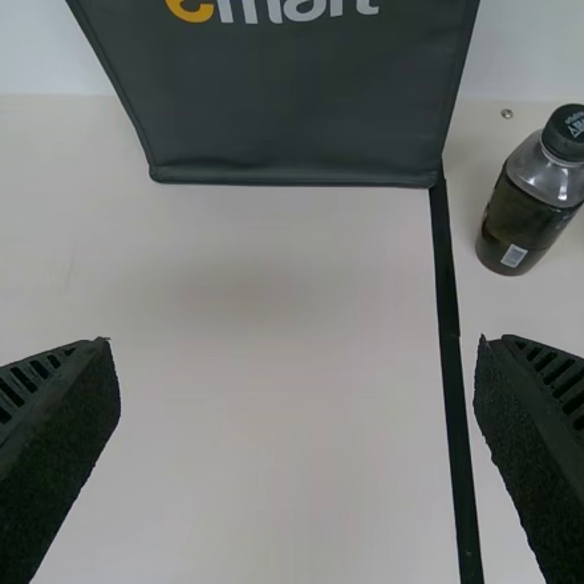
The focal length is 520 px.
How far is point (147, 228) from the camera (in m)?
0.522
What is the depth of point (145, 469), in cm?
42.2
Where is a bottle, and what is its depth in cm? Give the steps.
Pixel: (550, 175)
Edges: (506, 162), (574, 213)
Apparent span = sqrt((574 - 506)^2 + (213 - 162)^2) = 85 px
Physical span: about 6.7 cm
Distance = focal length * physical span / apparent span = 520 * 6.7 / 85 = 41.0 cm
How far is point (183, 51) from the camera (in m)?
0.414
